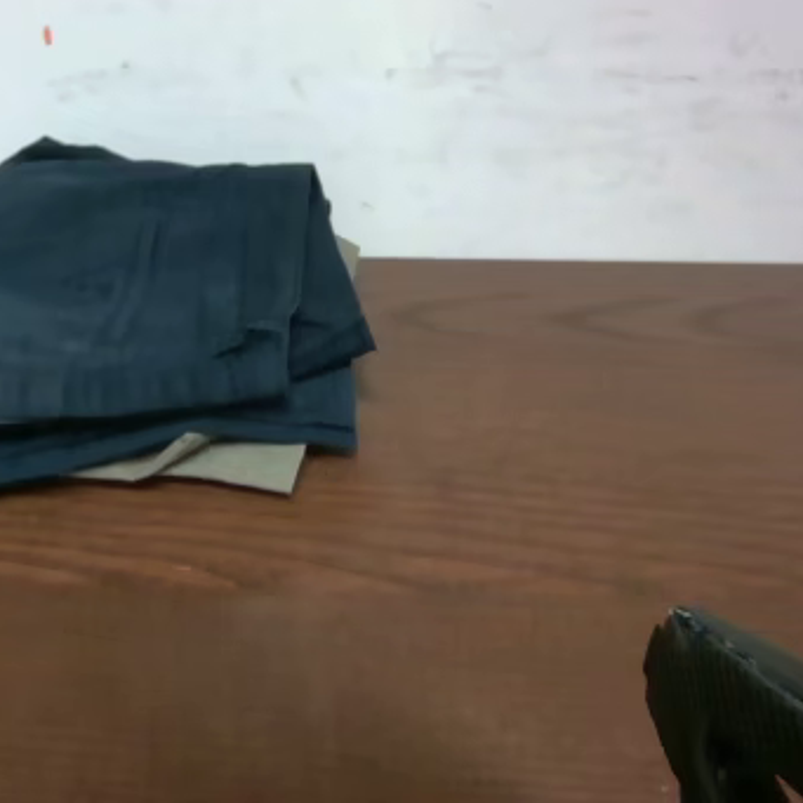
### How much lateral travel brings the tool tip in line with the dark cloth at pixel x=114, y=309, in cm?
9.5 centimeters left

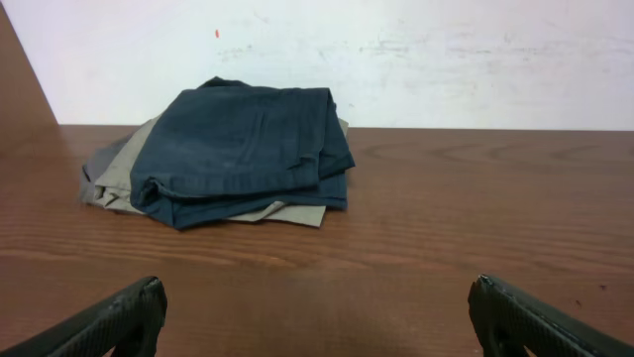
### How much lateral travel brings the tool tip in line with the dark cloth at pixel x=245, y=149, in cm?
9.5 centimeters left

